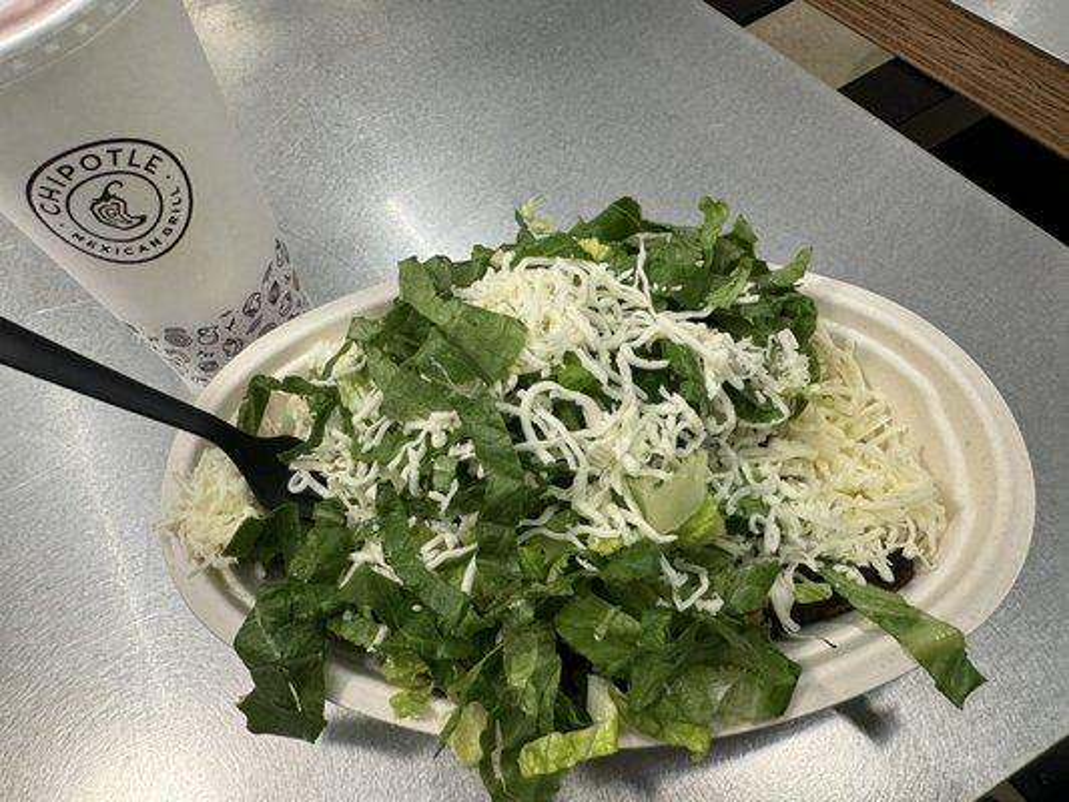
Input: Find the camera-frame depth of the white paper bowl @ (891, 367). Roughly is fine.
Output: Around 39 cm
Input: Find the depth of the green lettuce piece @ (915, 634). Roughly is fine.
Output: Around 34 cm
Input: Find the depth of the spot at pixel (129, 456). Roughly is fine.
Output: Around 47 cm
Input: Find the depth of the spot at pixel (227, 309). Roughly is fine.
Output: Around 41 cm
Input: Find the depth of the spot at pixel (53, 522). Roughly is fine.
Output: Around 45 cm
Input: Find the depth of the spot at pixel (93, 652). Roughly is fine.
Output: Around 42 cm
